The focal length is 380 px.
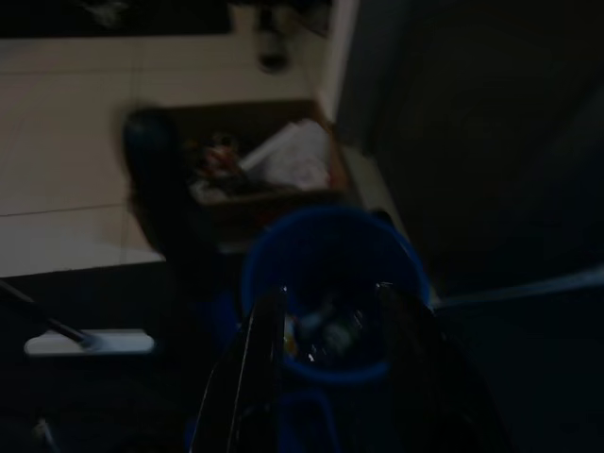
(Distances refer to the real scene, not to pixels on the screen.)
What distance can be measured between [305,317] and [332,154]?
0.364 meters

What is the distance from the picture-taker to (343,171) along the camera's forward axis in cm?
81.1

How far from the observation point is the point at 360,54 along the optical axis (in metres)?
0.860

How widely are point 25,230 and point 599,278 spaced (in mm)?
1342

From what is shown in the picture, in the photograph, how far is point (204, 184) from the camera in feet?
2.593

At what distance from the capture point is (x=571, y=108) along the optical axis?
44.4 centimetres

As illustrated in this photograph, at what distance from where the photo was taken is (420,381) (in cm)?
7.7

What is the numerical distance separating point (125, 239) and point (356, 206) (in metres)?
0.553

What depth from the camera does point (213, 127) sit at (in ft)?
3.099

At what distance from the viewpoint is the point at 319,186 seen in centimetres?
85.6

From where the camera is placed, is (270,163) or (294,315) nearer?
(294,315)

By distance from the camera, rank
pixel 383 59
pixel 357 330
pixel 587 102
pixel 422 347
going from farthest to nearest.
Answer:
pixel 383 59 → pixel 357 330 → pixel 587 102 → pixel 422 347

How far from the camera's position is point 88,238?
0.860 metres

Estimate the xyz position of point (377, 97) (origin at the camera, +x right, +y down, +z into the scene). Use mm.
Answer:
(189, -313, 953)

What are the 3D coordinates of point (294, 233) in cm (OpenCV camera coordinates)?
(-1.1, 1.9, 62.6)

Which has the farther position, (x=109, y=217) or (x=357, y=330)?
(x=109, y=217)

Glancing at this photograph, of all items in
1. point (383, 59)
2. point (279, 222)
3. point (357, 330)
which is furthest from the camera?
point (383, 59)

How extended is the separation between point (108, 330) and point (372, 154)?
759 mm

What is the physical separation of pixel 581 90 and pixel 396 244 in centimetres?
30.1

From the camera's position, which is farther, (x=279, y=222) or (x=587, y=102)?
(x=279, y=222)

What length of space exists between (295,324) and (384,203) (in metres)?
0.401

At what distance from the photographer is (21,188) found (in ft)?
3.016

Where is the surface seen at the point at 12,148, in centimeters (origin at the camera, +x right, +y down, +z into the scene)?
(-74.9, -19.1, 98.0)
